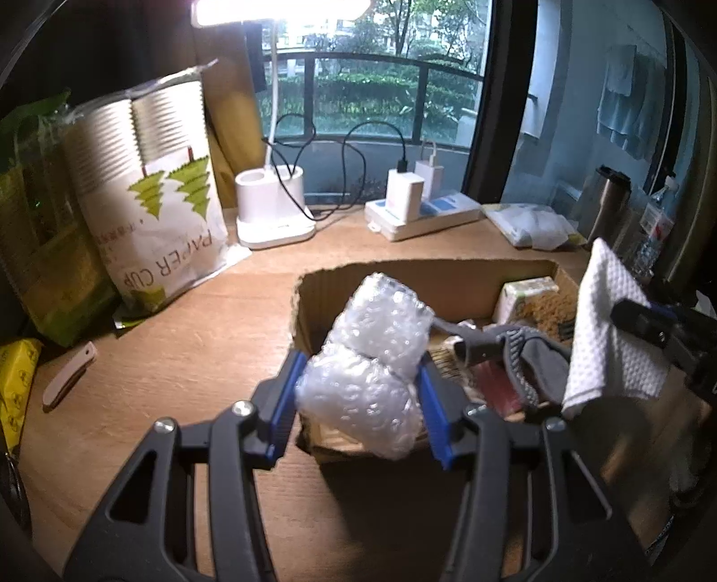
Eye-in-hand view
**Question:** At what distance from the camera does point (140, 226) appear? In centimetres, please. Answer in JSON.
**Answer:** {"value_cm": 18.0}

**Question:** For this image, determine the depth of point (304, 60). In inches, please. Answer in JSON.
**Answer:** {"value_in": 14.7}

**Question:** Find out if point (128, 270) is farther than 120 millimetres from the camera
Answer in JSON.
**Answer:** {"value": true}

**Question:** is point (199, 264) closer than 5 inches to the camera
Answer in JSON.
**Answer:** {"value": false}

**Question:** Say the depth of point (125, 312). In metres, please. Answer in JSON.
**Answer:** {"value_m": 0.219}

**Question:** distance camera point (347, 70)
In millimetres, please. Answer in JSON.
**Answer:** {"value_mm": 400}

